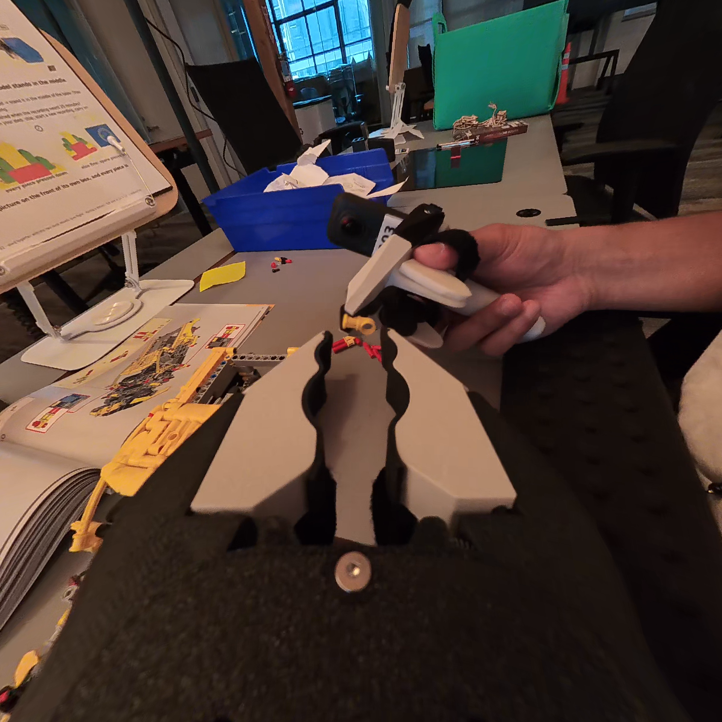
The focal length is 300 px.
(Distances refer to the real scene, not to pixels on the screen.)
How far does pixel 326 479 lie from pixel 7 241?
0.417m

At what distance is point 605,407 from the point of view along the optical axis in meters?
0.198

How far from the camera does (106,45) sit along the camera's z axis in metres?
3.110

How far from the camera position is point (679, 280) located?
22.0 cm

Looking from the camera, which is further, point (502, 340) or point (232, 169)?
point (232, 169)

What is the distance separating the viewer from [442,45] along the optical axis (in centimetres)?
101.2

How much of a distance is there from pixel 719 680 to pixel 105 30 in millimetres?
5325

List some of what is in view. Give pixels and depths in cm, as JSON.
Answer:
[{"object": "open manual", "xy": [136, 371], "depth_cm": 35.6}, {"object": "yellow model", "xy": [176, 422], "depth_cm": 19.8}, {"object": "table", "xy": [312, 297], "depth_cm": 41.7}, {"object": "white stand", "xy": [97, 312], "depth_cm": 50.0}, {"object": "printed sheet", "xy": [59, 136], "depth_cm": 36.6}, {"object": "blue bin", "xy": [281, 219], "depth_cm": 51.1}]

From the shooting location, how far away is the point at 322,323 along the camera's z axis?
36.5 centimetres

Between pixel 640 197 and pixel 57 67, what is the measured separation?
1295mm

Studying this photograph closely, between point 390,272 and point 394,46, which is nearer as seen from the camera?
point 390,272

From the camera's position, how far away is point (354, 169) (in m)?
0.604

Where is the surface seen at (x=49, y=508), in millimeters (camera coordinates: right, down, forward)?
(-211, 100, 205)

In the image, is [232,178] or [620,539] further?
[232,178]

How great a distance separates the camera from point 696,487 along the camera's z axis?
157 mm

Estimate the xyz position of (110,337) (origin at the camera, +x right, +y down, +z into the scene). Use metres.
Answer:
(-0.361, -0.034, 0.437)

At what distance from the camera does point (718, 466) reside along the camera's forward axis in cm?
17.0

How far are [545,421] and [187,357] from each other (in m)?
0.371
